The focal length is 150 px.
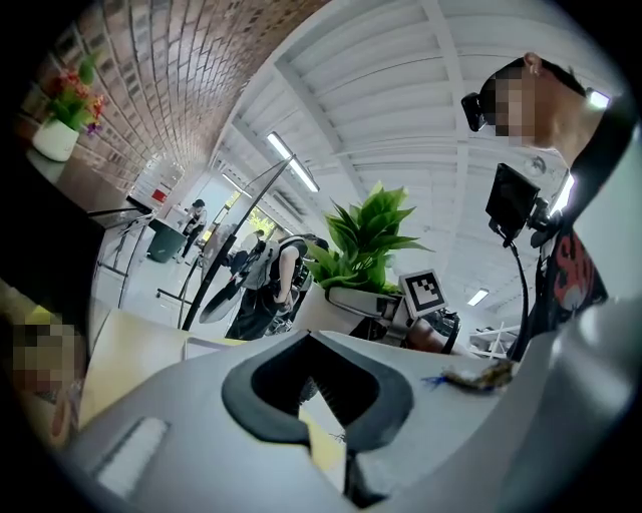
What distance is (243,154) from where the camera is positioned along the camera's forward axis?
10.821 feet

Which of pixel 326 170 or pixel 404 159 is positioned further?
pixel 326 170

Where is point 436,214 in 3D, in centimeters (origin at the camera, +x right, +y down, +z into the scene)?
(181.4, -63.5, 203.5)

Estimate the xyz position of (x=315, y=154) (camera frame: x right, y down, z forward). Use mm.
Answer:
(-128, -1727, 2327)

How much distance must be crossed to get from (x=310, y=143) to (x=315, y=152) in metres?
0.180

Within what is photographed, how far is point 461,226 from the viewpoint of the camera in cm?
186.7

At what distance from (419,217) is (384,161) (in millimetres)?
1184

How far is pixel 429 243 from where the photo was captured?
2748 millimetres

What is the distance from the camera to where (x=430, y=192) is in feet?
5.844

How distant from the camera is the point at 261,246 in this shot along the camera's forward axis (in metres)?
1.024

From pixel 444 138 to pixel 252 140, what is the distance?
10.542 ft

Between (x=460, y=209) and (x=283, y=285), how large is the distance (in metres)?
2.189

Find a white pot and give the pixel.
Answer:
[315,312]

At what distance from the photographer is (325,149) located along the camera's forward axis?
212.1 cm

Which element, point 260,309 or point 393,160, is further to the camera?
point 393,160

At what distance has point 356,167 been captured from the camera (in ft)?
7.091

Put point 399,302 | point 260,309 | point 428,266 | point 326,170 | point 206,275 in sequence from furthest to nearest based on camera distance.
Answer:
point 428,266 → point 326,170 → point 260,309 → point 206,275 → point 399,302

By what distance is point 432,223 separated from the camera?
224.9cm
